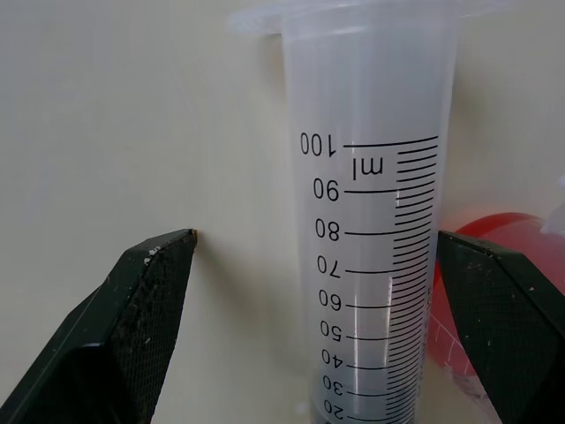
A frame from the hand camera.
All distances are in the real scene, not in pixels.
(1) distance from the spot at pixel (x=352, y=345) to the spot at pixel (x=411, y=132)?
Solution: Around 5.4 centimetres, point to point.
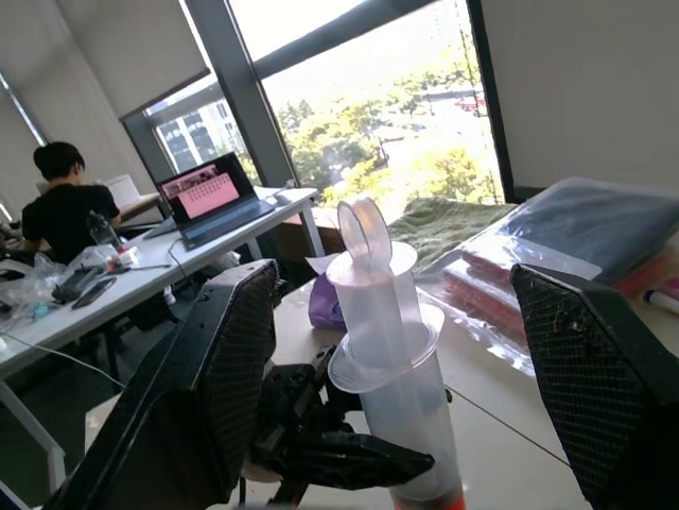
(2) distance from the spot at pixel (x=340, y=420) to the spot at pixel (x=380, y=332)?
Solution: Around 10.0 centimetres, point to point.
